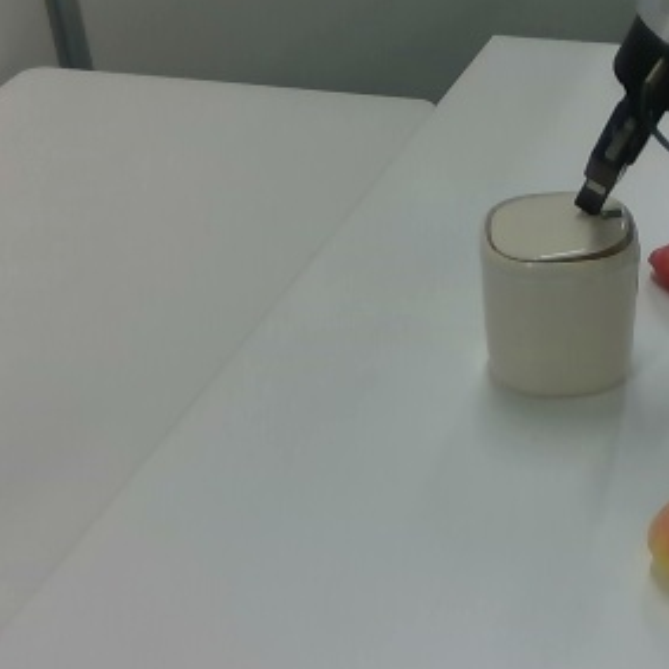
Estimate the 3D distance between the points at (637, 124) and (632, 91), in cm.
2.6
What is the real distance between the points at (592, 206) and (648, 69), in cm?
14.8
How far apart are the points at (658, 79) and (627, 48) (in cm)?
3.5
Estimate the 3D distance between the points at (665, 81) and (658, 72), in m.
0.009
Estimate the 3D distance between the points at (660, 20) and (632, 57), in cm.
4.5
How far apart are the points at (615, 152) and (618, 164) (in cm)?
0.9
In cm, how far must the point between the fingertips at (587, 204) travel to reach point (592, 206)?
1.7
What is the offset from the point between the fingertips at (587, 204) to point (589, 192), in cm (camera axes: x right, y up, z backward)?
-0.1, 0.6, 2.4
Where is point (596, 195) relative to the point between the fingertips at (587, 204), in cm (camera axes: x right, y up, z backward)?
0.5, 0.4, 2.5
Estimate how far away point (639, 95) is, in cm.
109.2
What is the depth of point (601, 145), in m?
1.106
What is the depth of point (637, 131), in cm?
110.6
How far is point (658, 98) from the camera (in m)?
1.088
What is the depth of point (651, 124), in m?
1.125
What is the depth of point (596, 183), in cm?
118.4
